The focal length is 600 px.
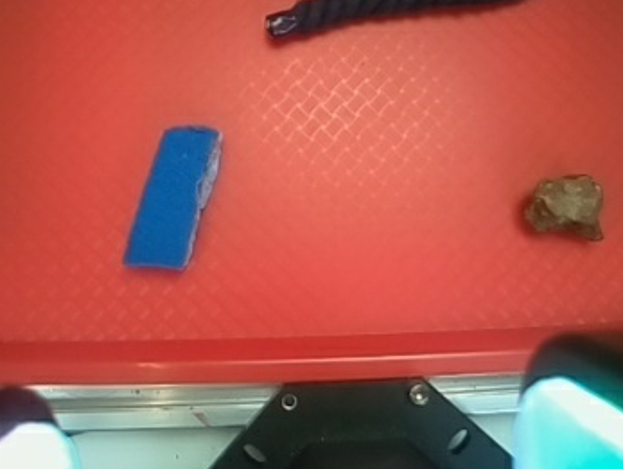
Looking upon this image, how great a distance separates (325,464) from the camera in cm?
24.1

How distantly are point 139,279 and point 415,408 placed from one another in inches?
5.60

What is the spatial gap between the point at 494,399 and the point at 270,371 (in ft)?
0.35

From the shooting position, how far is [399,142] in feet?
0.96

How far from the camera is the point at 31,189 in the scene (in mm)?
287

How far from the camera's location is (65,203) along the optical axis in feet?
0.94

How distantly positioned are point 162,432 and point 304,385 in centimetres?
7.4

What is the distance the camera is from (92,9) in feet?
0.95

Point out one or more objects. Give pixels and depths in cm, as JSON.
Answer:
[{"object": "rock", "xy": [566, 205], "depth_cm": 26.7}, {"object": "blue sponge", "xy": [176, 196], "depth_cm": 27.2}, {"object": "red tray", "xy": [29, 15], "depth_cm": 28.9}]

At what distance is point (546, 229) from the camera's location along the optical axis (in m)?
0.29

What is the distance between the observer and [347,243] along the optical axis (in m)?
0.29

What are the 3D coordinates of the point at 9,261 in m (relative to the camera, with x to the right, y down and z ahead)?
(-0.147, 0.014, 0.285)

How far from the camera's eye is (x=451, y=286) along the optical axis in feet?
0.95

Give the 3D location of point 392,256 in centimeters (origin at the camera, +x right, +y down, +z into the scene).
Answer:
(3.9, 1.1, 29.1)

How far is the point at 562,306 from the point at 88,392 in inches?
9.20
